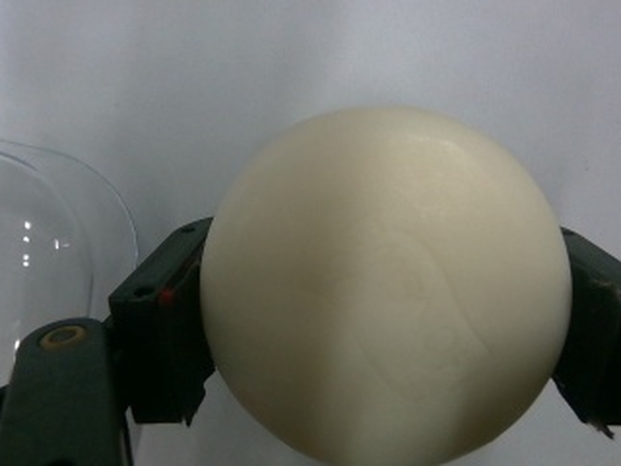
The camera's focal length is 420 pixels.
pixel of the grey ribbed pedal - Can't see any grey ribbed pedal.
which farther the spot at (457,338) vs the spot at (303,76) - The spot at (303,76).
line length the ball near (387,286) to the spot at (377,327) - 0.6 centimetres.
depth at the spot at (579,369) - 7.0 centimetres.
